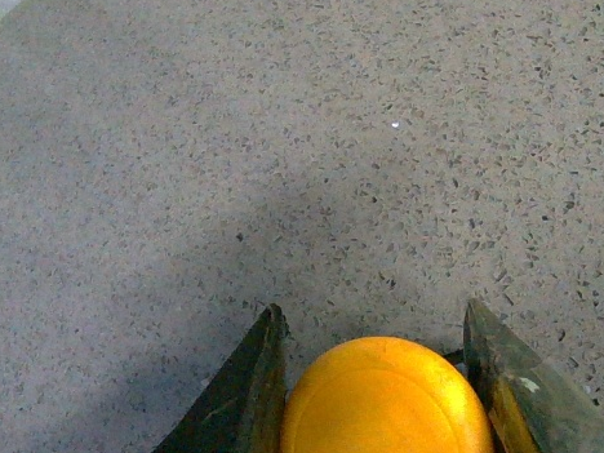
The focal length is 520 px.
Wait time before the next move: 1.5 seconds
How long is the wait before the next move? 1.5 seconds
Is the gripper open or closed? Open, with its fingers apart
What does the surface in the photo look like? It is a grey, speckled surface with many small dark pits, like stone or concrete.
What distance separates the point at x=201, y=235 from the camera, in centimeters? 22.2 cm
For my depth test, please say which of the point at x=363, y=234 and the point at x=563, y=322 is the farther object. the point at x=363, y=234
The point at x=84, y=289 or the spot located at x=386, y=422: which one is farther away from the camera? the point at x=84, y=289
If I drew a straight line from the spot located at x=386, y=422 to the point at x=310, y=411, how long would it be, in centimeters? 1.2 cm
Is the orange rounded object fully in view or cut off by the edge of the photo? It is cut off by the bottom edge of the photo.
